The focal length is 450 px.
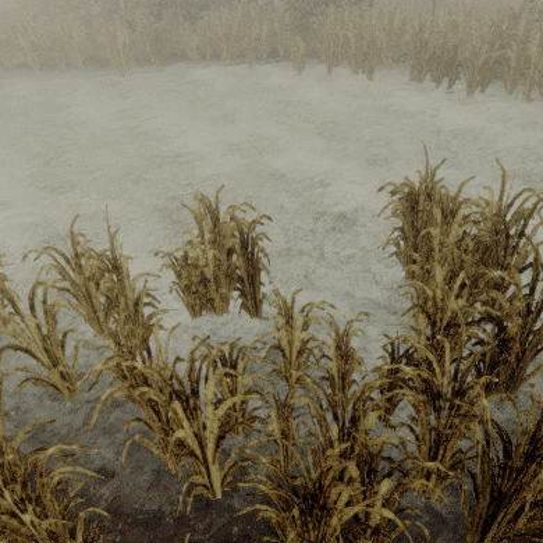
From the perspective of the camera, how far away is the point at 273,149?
37.5 ft

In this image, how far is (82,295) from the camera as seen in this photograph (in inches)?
219

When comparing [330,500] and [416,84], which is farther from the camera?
[416,84]

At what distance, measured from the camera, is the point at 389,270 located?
7.08 meters

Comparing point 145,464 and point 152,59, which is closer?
point 145,464

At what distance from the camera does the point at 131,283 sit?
5.18 m

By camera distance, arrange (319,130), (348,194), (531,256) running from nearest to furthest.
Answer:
1. (531,256)
2. (348,194)
3. (319,130)

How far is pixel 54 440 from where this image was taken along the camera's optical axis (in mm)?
4903

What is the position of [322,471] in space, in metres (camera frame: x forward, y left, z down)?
(2.61, -0.31, 1.20)

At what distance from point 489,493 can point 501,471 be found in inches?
12.2

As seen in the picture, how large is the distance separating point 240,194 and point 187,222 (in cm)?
143

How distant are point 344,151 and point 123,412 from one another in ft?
27.0

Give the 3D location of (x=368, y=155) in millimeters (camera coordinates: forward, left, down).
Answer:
(10719, -2313, -2743)

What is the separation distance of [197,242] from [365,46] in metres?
11.9

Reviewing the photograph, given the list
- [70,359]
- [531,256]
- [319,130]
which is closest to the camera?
[70,359]

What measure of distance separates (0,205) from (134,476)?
7934 mm

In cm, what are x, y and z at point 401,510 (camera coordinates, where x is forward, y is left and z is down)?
(314, -95, 174)

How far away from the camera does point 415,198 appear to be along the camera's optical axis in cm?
592

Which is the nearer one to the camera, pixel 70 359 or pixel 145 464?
pixel 145 464

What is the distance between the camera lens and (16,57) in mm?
19988

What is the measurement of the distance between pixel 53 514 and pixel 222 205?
677 cm

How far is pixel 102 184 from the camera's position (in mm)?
10480

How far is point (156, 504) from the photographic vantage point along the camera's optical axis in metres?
4.23
